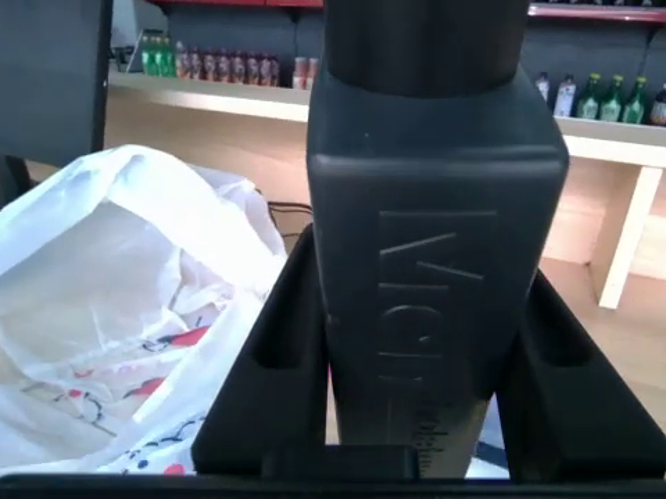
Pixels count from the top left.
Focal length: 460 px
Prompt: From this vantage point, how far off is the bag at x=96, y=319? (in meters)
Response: 0.43 m

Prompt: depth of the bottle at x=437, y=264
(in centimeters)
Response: 6 cm

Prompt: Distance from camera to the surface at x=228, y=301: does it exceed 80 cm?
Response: No

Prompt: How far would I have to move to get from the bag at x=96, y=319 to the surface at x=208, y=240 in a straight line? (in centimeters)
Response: 13 cm

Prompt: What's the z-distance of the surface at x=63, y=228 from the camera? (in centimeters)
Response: 42 cm

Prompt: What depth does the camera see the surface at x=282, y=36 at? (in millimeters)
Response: 2073 mm

